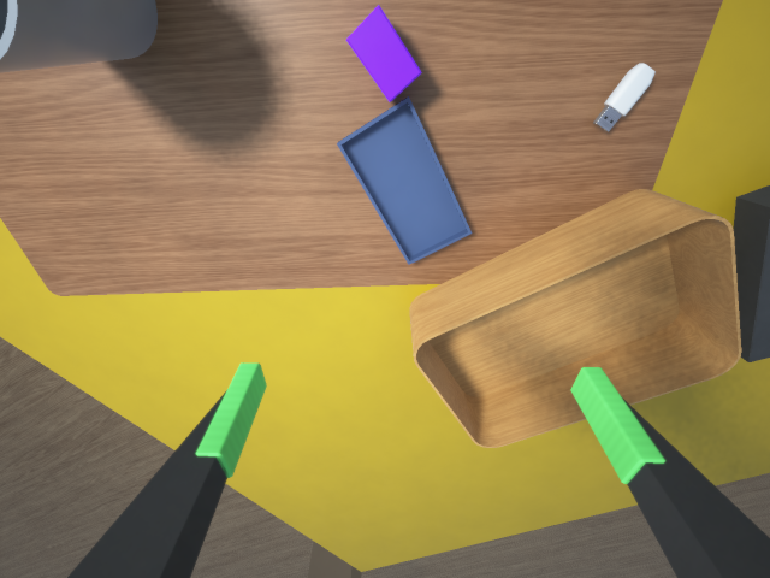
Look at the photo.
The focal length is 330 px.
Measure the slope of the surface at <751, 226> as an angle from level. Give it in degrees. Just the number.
90
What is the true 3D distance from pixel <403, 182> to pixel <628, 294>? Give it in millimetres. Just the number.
234
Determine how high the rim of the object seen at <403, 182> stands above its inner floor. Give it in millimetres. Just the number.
8
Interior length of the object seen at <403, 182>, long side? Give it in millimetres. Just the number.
105
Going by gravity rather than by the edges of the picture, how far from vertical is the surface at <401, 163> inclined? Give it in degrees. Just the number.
90
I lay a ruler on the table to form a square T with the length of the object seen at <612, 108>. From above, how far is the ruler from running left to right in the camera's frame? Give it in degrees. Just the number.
27
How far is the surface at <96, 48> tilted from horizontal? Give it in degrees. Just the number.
83
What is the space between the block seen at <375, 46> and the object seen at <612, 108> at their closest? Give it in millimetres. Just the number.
127
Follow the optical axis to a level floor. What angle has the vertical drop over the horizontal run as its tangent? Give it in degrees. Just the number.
59
